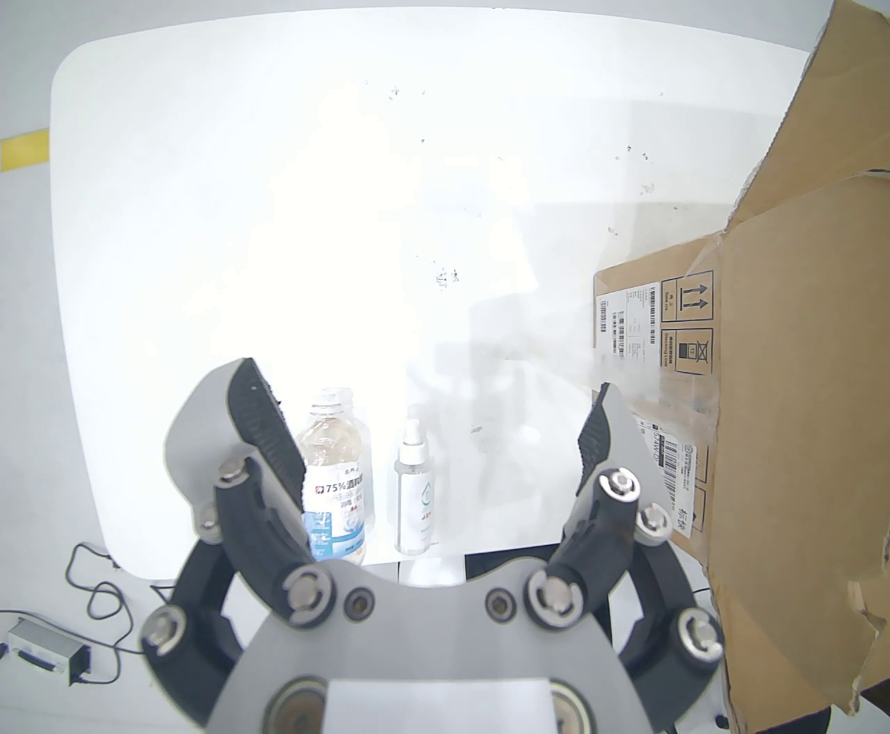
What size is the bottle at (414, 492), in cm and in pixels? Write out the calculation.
Real span ≈ 14.2 cm
Endpoints: (413, 418), (415, 554)
Apparent span = √((415 - 413)² + (554 - 418)²) = 136 px
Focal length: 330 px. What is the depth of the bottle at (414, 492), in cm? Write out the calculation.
Depth = focal length · real span / apparent span = 330 · 14.2 / 136 = 34.5 cm
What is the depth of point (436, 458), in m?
0.369
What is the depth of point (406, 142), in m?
0.329
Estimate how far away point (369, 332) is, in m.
0.348
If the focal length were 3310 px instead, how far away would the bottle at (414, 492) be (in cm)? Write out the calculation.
Depth = focal length · real span / apparent span = 3310 · 14.2 / 136 = 345.6 cm
